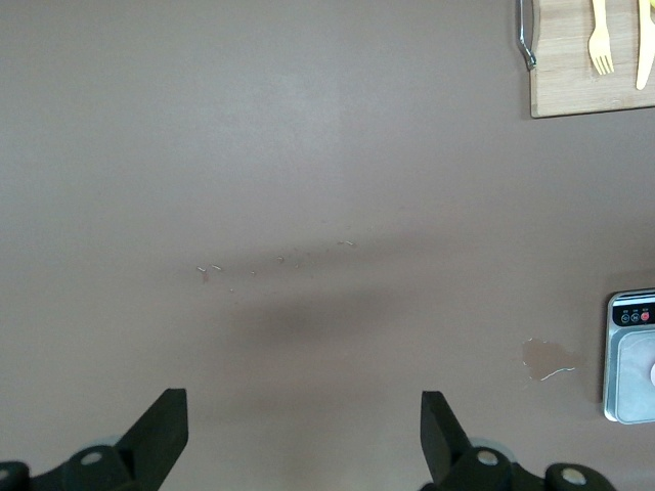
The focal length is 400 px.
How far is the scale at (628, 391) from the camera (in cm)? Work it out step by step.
True size: about 19.8 cm
Opposite edges: (629, 292), (629, 423)
Size in pixels = 423 - 292 = 131 px
Depth = focal length * true size / size in pixels = 400 * 19.8 / 131 = 60.5 cm
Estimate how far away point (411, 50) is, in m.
0.499
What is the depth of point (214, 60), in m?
0.488
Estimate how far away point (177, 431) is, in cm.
14.3
